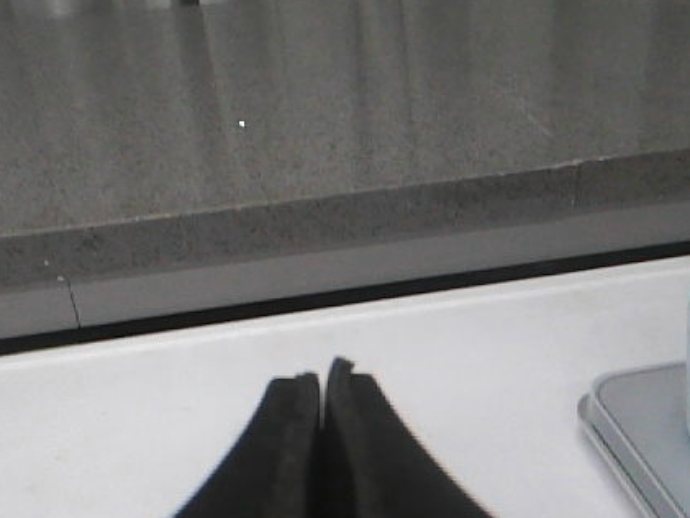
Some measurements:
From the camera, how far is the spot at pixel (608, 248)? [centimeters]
about 64.6cm
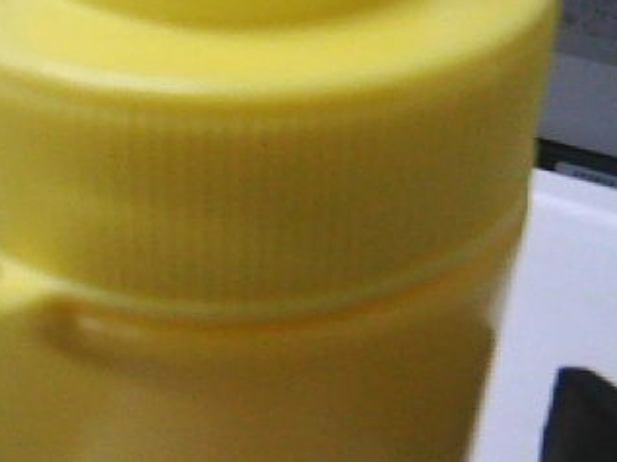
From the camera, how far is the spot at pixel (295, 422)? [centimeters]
about 8.4cm
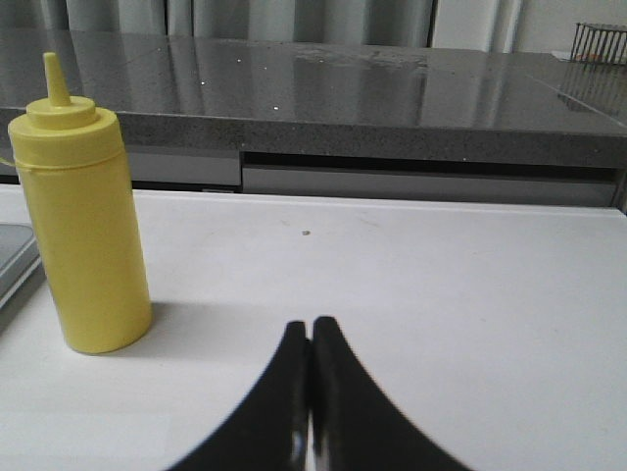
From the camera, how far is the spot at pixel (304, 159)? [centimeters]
about 60.2cm
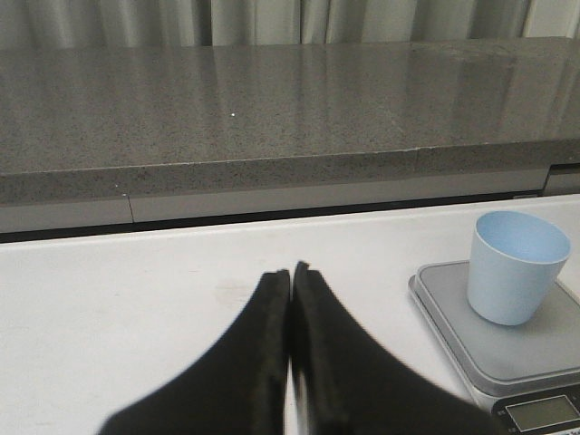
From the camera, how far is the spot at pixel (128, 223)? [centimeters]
about 57.6cm
